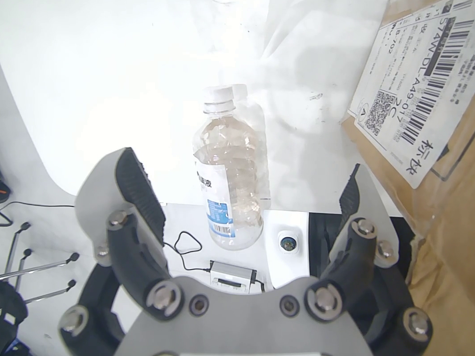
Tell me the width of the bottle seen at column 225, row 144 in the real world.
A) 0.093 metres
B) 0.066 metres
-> B
